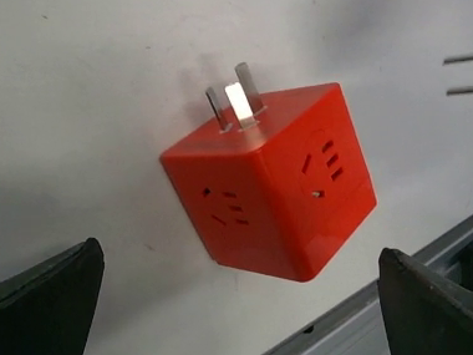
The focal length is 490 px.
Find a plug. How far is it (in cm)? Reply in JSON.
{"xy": [273, 182], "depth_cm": 16.8}
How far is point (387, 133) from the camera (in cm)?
33.0
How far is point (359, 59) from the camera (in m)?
0.302
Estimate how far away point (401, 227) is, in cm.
35.1
